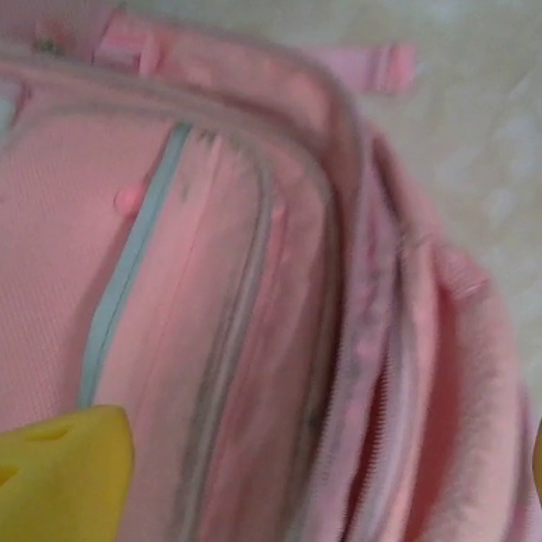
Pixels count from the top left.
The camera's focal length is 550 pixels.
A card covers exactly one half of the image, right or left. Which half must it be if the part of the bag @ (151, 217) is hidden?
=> Left
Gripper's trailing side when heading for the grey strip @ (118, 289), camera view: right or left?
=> Right
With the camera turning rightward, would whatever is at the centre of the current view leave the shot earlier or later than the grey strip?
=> Later
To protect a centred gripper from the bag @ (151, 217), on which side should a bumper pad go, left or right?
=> Left
